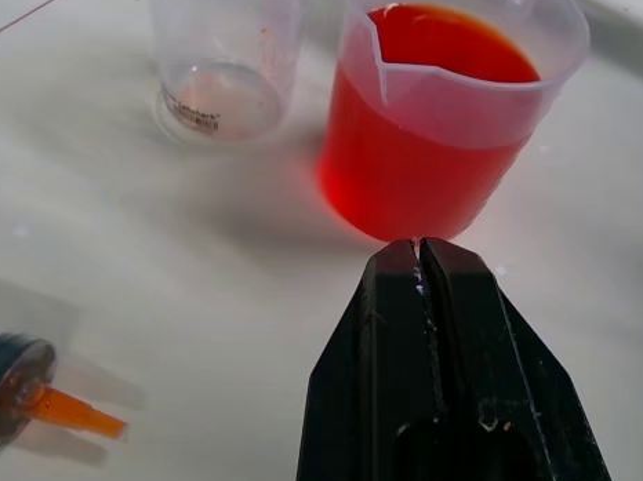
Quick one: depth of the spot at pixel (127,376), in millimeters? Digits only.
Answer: 203
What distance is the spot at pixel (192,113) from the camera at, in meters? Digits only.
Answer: 0.266
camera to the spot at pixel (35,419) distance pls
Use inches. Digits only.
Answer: 7.5
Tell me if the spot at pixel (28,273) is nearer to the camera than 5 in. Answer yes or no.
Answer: No.
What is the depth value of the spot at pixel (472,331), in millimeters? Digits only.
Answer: 66
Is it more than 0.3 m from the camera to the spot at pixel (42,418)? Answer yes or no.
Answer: No.
